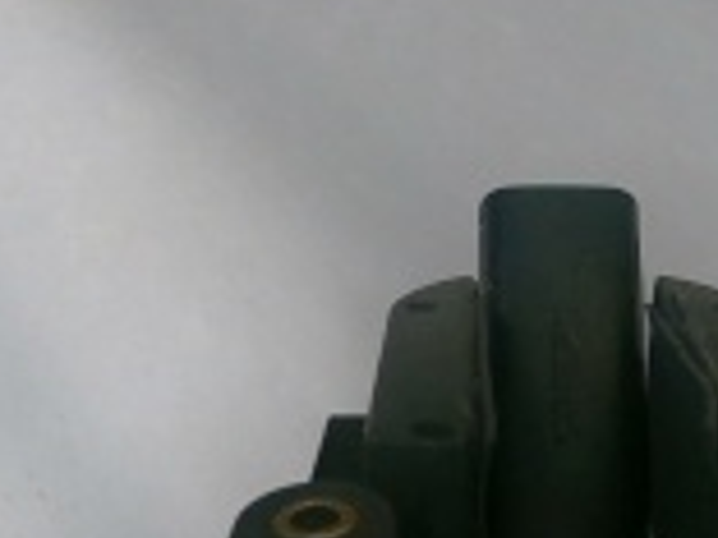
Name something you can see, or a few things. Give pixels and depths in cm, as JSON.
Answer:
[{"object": "small black block", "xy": [563, 457], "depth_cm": 8.8}]

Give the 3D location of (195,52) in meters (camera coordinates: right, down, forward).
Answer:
(-0.026, -0.036, 0.174)

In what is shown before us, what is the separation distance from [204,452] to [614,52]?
0.302ft

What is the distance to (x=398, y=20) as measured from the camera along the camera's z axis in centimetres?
17.4

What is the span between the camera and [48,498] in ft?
0.43

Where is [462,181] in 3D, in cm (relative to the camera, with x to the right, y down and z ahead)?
(1.6, -1.3, 15.3)

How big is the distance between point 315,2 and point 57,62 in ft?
0.14

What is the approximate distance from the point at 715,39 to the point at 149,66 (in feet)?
0.31

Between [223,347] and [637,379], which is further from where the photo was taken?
[223,347]

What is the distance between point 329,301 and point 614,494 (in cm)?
6.4

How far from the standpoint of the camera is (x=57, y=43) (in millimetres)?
178

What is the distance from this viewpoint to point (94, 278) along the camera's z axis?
0.15 metres

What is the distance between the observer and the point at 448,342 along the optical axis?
3.47 inches

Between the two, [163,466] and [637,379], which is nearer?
[637,379]

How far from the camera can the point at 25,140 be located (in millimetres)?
166

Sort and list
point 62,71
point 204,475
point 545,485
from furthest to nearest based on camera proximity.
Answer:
point 62,71 → point 204,475 → point 545,485

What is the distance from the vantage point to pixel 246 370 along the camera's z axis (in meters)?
0.14

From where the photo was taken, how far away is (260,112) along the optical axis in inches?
6.49
